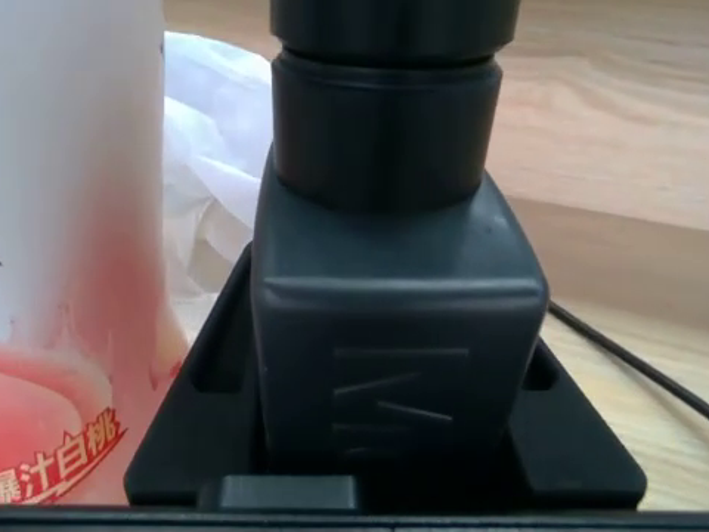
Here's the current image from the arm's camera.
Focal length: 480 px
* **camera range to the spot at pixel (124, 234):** 8.5cm
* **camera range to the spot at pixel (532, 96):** 34.2cm
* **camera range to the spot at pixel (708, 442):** 19.1cm
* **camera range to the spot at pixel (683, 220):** 35.3cm
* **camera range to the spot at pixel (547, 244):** 31.4cm
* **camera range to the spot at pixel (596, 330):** 23.7cm
